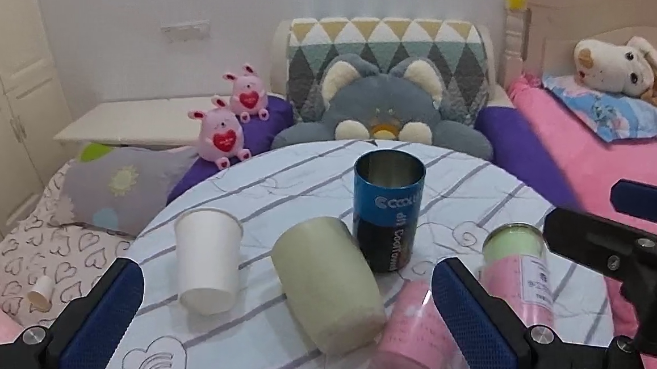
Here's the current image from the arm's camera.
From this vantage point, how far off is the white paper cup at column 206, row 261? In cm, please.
30.3 cm
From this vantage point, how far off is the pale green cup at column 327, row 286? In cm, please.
26.0 cm
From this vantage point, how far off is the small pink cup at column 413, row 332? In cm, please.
21.8 cm
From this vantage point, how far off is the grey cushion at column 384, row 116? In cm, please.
95.4 cm
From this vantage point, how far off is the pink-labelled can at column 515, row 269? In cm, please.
23.3 cm
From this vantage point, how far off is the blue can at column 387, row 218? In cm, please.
29.6 cm
